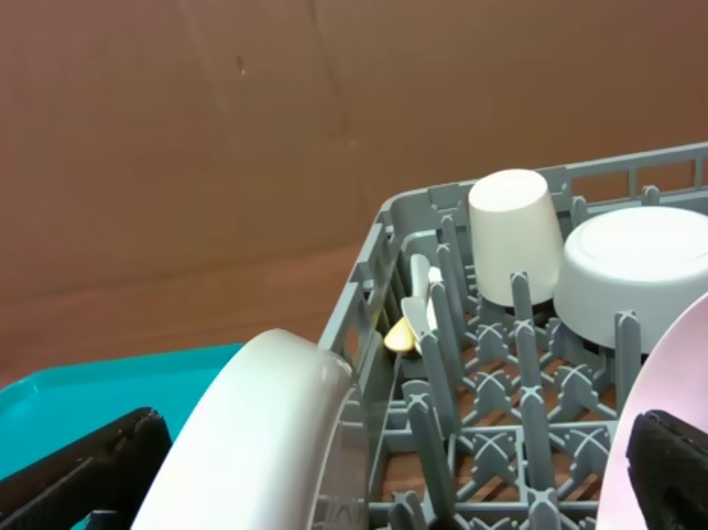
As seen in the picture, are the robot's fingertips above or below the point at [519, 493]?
above

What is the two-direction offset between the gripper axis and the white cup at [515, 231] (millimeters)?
79 right and 55 down

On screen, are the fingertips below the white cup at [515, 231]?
yes

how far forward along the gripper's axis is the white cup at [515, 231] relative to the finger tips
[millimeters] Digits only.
244

